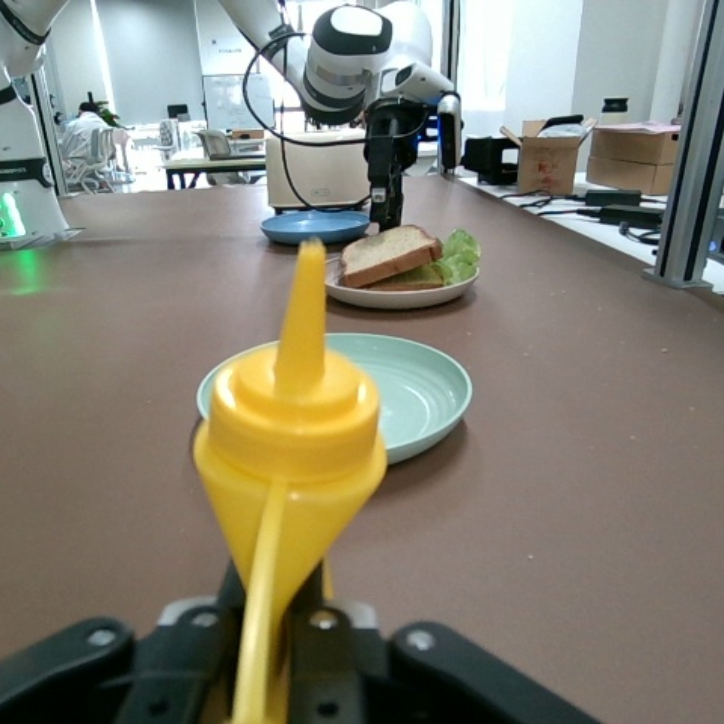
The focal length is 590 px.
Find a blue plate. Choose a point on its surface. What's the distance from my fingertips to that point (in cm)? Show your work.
Where the fingertips would meet: at (282, 576), depth ≈ 16.4 cm
Blue plate: at (314, 227), depth ≈ 105.8 cm
Ahead = object depth − fingertip depth = 105.8 − 16.4 = 89.4 cm
Right of the fingertips ≈ 0.0 cm
Down from the fingertips ≈ -30.9 cm
Total distance = √(ahead² + right² + down²) = √(89.4² + 0.0² + (-30.9)²) = 94.6 cm
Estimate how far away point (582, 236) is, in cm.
96.3
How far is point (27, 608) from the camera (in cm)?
27.6
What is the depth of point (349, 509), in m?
0.127
